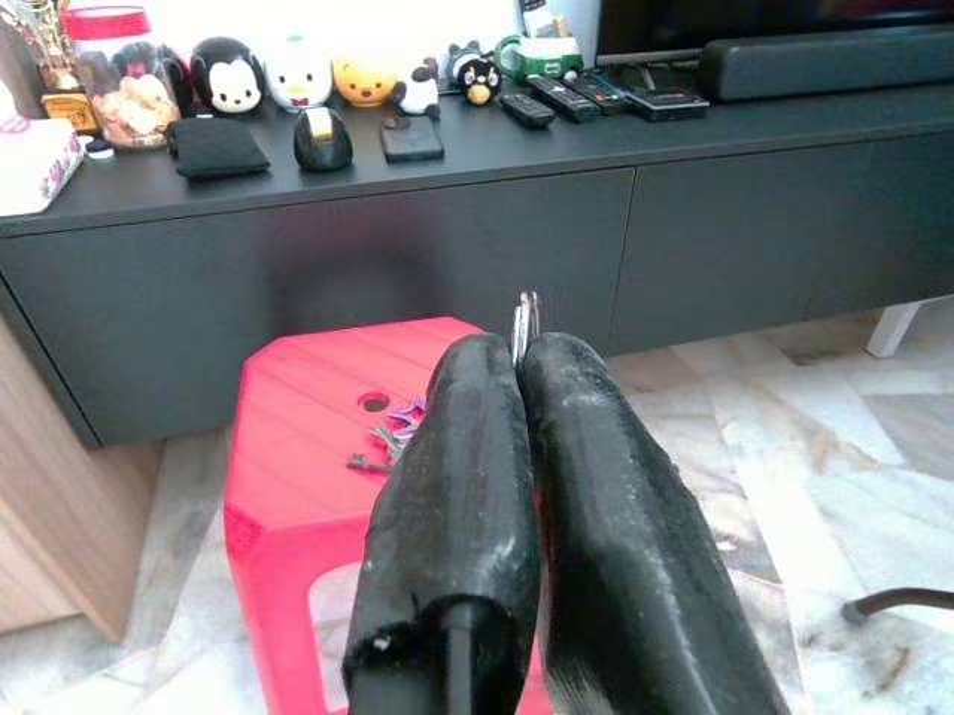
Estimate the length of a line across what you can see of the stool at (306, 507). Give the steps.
Physical size ~ 34.4 cm
Edge pixels: (255, 654), (369, 326)
Size in pixels = sqrt((369 - 255)**2 + (654 - 326)**2) = 347 px
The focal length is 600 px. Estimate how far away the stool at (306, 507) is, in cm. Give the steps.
Depth = focal length * physical size / size in pixels = 600 * 34.4 / 347 = 59.5 cm
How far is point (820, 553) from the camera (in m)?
0.943
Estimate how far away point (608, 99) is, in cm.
91.9
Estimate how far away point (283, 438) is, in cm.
54.3
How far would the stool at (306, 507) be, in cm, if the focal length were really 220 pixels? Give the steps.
Depth = focal length * physical size / size in pixels = 220 * 34.4 / 347 = 21.8 cm
